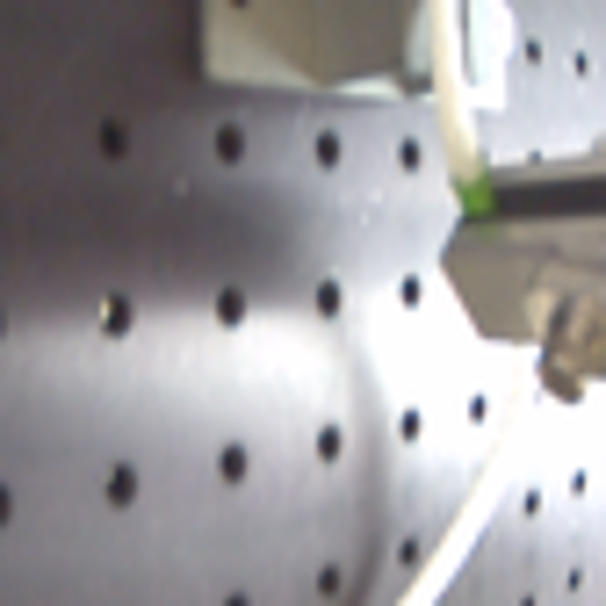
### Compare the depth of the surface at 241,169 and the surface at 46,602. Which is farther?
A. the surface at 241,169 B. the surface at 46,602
A. the surface at 241,169

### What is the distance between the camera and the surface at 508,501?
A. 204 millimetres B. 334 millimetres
A. 204 millimetres

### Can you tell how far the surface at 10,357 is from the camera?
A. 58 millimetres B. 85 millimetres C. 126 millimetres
C. 126 millimetres

